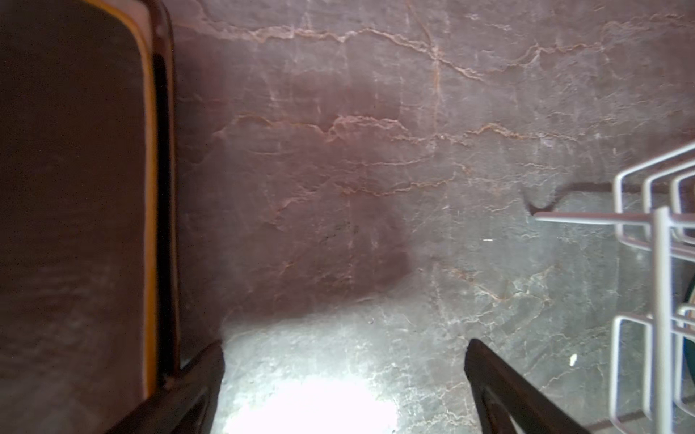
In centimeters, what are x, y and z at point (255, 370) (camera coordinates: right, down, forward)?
(-3.9, 6.4, 10.7)

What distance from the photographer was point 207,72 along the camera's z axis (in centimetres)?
10.1

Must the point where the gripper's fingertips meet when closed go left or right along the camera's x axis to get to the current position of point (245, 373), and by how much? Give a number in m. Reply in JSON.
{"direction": "left", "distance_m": 0.043}

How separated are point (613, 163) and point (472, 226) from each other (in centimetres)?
11.4

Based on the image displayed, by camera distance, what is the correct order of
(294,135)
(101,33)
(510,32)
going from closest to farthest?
(101,33) < (294,135) < (510,32)

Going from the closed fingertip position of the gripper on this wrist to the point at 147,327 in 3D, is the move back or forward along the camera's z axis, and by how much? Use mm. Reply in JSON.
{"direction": "back", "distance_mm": 21}

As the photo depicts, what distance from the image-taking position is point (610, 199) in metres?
0.159

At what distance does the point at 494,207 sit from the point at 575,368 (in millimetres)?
113

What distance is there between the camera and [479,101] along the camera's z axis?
0.439ft

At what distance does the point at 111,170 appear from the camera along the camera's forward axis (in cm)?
7.1

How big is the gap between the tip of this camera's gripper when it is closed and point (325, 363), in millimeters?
26

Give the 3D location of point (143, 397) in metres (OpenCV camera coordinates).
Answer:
(-0.060, 0.050, 0.072)

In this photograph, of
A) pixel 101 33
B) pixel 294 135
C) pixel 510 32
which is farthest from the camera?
pixel 510 32

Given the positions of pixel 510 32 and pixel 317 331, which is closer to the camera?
pixel 317 331

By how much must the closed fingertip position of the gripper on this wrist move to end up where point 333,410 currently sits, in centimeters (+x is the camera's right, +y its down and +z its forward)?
(-0.5, 3.6, 2.2)

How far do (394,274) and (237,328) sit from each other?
75 millimetres

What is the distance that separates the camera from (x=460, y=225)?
132 millimetres

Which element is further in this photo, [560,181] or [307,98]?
[560,181]

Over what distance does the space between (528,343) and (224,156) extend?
0.189 m

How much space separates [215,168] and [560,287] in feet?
0.658

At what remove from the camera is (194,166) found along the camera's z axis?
10.0 centimetres

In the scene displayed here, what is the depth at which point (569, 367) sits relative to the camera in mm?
152

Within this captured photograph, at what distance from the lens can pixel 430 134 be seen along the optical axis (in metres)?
0.127

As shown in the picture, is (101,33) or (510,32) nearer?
(101,33)

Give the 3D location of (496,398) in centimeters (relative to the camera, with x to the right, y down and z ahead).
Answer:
(4.8, 5.4, 7.7)

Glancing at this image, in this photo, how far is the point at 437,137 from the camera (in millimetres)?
128

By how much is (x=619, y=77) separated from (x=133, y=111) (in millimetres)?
263
